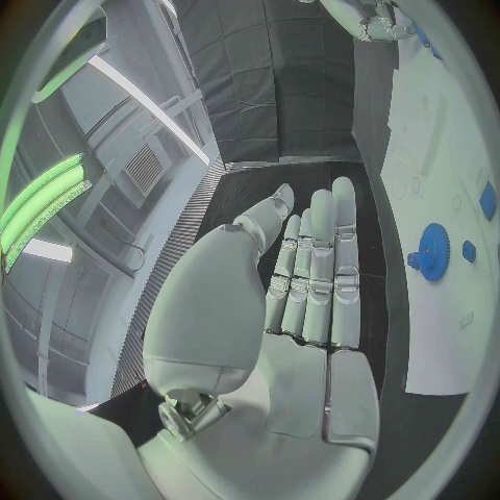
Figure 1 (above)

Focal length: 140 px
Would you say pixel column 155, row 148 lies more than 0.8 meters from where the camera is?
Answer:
Yep
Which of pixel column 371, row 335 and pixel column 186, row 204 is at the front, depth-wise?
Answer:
Pixel column 371, row 335
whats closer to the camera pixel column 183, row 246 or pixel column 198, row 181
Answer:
Pixel column 183, row 246
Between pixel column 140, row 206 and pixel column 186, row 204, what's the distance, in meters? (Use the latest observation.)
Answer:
0.73 meters
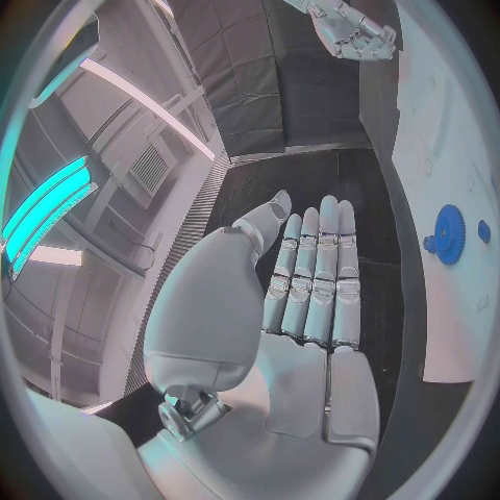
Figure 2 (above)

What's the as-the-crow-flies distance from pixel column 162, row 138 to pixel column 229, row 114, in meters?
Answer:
1.20 meters
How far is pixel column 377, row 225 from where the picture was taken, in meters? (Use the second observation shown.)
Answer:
0.59 meters
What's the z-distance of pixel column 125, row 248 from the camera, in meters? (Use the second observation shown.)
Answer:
1.24 meters
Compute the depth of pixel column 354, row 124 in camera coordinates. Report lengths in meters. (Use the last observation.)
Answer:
0.78 meters
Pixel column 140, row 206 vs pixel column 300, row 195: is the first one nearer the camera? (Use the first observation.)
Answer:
Nope
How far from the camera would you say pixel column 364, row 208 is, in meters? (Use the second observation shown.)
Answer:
0.66 meters
